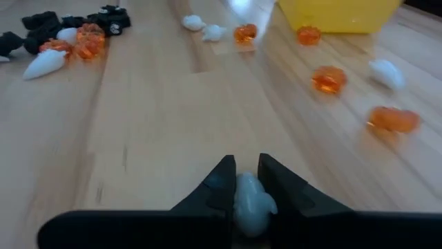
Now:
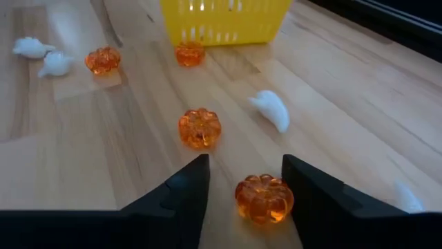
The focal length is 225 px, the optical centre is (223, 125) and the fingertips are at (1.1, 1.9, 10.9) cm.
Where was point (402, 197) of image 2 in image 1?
out of view
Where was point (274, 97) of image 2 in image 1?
[388, 64]
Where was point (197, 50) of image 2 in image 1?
[316, 32]
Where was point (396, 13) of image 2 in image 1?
out of view
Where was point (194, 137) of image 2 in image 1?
[325, 85]
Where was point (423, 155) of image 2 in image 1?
out of view
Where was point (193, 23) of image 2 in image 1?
[315, 13]
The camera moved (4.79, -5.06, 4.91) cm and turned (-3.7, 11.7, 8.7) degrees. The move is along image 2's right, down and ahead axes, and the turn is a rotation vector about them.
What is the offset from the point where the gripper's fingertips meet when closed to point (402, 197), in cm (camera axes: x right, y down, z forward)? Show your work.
Same point in image 1: out of view, so can't triangulate
Depth by eye ≈ 9.6 cm
Right of the camera = (x − centre x) × depth / focal length = (402 − 223) × 9.6 / 225 = 7.6 cm
Down from the camera = (y − centre y) × depth / focal length = (197 − 125) × 9.6 / 225 = 3.1 cm
From the fingertips = (right, down, depth) − fingertips = (7.6, 3.1, 9.6) − (1.1, 1.9, 10.9) = (6.5, 1.2, -1.3) cm
Between the fingers? no
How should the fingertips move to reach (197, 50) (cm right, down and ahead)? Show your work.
Same point in image 1: (316, 32)
Lens distortion: small
Without the rotation = (316, 32) rotated by (3.7, -11.7, -8.7) degrees = (252, 11)
Disparity in x = 252 − 197 = 55 px
Pixels from centre = 252 − 223 = 29 px
Depth = (focal length × move right − pixels from centre × move ahead) / disparity = (225 × 4.79 − 29 × 4.91) / 55 = (1077.75 − 142.39) / 55 = 935.36 / 55 = 17.0 cm
Right of the camera = (x − centre x) × depth / focal length = (197 − 223) × 17.0 / 225 = -2.0 cm
Down from the camera = (y − centre y) × depth / focal length = (50 − 125) × 17.0 / 225 = -5.7 cm
From the fingertips = (right, down, depth) − fingertips = (-2.0, -5.7, 17.0) − (1.1, 1.9, 10.9) = (-3.1, -7.6, 6.1) cm
Between the fingers? no
